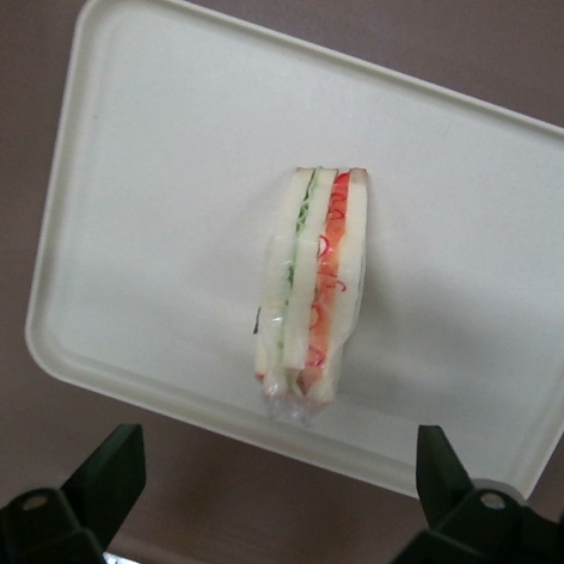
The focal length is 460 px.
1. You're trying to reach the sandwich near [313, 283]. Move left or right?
Right.
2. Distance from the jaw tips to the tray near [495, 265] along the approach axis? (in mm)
145 millimeters.
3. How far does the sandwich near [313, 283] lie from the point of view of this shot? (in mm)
232 millimeters.
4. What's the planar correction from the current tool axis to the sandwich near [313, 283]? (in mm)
Right: 10 millimeters and up: 40 millimeters.
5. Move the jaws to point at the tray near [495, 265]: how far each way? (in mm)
Right: 128 millimeters and up: 40 millimeters.
